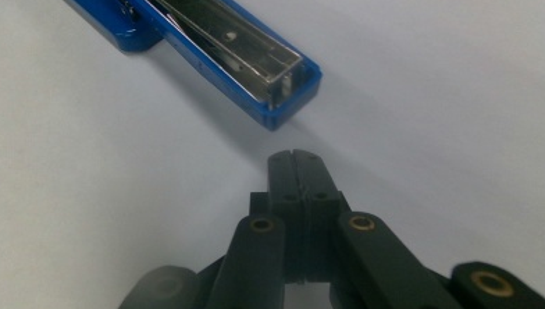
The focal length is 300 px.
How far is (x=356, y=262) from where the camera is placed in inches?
2.38

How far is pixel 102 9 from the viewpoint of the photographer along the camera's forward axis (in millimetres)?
135

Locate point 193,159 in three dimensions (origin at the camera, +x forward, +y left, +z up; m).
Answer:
(0.120, 0.031, -0.002)

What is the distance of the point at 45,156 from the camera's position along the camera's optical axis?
121 mm

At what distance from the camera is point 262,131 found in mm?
124

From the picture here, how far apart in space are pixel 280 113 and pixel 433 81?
8.0 cm

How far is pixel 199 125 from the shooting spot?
125mm

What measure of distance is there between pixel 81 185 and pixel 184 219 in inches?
1.74

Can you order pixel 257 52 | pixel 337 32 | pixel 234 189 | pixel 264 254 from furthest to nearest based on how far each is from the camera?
1. pixel 337 32
2. pixel 234 189
3. pixel 257 52
4. pixel 264 254

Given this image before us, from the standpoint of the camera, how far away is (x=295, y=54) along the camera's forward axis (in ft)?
0.305

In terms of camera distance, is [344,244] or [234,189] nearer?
[344,244]

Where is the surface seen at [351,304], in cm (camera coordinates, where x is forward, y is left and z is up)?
(6.5, -1.7, -3.2)

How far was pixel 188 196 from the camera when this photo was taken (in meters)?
0.115

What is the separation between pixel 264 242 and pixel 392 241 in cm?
2.7

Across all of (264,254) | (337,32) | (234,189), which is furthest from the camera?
(337,32)

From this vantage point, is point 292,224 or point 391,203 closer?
point 292,224

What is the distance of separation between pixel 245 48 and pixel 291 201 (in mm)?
51

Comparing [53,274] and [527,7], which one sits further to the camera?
[527,7]

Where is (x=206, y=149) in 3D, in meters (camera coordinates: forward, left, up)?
(0.121, 0.027, 0.002)

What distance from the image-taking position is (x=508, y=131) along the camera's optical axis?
4.86 inches

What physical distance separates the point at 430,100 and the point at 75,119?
151 millimetres

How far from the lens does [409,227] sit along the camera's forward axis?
4.33 inches

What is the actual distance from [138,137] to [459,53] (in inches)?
5.73
